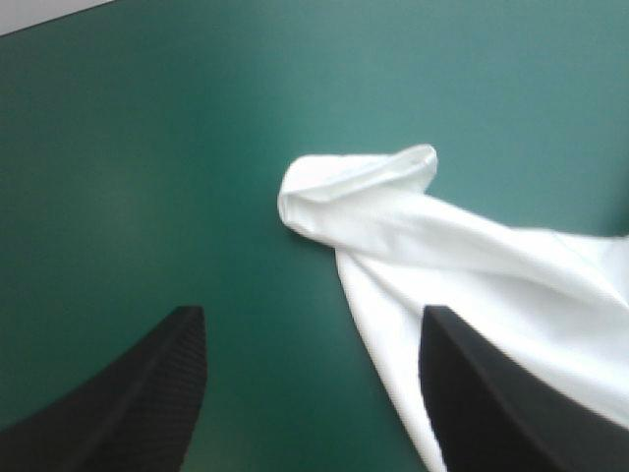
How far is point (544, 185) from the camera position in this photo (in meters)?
0.288

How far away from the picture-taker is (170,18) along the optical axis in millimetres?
363

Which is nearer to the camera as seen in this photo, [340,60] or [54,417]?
[54,417]

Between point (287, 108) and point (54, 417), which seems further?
point (287, 108)

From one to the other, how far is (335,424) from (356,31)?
0.825 feet

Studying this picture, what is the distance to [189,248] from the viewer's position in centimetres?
30.5

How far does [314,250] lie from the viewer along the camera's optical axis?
295mm

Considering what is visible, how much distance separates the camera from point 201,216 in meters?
0.311

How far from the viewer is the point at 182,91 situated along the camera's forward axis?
0.343 metres

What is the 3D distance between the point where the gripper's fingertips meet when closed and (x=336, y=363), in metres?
0.163

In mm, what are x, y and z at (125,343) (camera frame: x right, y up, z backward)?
(-110, -79, -292)

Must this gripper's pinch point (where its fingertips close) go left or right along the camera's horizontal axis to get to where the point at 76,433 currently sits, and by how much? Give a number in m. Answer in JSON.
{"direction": "left", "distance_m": 0.034}

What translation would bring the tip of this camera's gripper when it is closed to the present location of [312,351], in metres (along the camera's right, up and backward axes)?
(-0.001, -0.048, -0.157)

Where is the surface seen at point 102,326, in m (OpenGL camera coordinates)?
(-0.125, -0.070, -0.295)

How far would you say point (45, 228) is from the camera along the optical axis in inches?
12.67

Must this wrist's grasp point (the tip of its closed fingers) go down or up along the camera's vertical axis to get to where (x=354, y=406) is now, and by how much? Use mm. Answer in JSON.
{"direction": "down", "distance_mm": 74}

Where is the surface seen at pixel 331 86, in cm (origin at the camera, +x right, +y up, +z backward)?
(1.4, 8.5, -32.8)

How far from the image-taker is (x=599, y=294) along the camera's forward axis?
0.255 meters

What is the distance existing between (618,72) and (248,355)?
0.284 meters

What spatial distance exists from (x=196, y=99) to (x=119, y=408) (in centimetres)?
29.1

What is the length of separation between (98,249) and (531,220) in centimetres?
26.5

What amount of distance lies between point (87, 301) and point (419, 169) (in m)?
0.217

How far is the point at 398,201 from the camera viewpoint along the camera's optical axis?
0.281m
